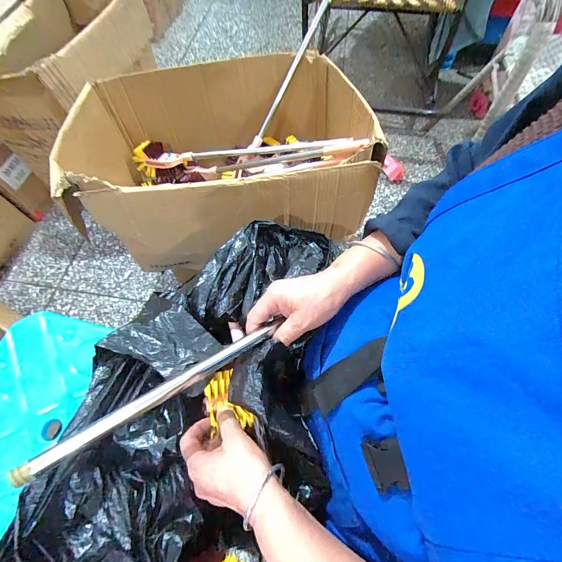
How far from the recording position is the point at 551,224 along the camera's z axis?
145 mm

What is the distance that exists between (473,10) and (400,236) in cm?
135.1

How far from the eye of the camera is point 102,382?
14.14 inches

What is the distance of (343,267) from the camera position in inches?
13.09

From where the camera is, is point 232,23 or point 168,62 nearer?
point 168,62

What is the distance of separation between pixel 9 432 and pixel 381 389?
17.47 inches

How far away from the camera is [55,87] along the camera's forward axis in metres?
0.711

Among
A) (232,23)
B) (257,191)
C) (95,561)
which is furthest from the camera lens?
(232,23)

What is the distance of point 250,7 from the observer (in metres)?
1.632

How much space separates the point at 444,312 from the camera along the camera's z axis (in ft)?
0.564

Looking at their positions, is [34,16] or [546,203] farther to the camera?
[34,16]

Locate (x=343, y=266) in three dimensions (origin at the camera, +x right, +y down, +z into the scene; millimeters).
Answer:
(68, -16, 334)

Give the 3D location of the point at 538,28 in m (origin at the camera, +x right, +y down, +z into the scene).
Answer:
(0.475, -0.467, 0.567)

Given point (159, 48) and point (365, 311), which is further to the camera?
point (159, 48)

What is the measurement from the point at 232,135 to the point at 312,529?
93.8 cm

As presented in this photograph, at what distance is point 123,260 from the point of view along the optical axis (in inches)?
38.52

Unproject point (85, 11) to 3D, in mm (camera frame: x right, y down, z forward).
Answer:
(-585, -805, 919)

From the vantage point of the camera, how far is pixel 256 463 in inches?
11.33

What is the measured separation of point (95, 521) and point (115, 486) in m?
0.032

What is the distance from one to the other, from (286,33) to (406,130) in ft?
2.889

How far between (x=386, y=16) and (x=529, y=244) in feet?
6.699

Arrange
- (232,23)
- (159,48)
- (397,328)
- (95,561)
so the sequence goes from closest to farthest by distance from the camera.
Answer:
(397,328) → (95,561) → (159,48) → (232,23)

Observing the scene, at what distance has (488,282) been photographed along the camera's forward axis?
15.7 cm
